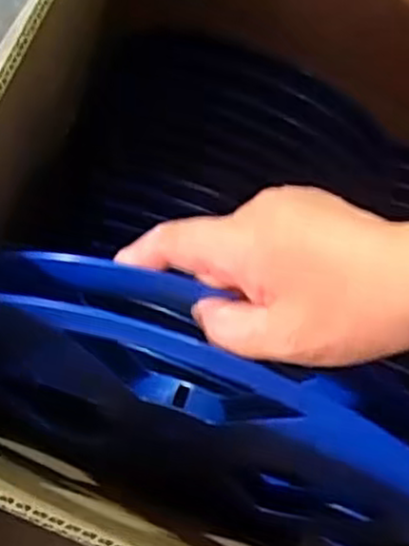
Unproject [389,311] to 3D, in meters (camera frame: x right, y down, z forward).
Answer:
(0.071, 0.014, 0.289)

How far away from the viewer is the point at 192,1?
0.552 m

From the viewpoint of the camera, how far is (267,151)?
23.85 inches

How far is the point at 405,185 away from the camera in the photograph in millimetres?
646

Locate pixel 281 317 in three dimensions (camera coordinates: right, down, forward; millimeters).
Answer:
(30, 17, 294)

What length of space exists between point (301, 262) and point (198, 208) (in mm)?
303

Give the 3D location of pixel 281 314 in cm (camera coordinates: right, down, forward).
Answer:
(3.0, 1.6, 29.4)

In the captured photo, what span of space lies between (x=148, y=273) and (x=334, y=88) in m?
0.344

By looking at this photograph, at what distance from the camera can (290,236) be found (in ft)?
0.978

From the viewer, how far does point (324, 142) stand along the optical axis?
2.018 ft

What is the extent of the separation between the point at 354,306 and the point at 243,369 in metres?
0.059

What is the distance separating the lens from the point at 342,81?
1.969 ft

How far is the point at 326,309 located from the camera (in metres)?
0.289

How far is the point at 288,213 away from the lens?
0.305 m

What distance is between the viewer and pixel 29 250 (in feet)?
1.141
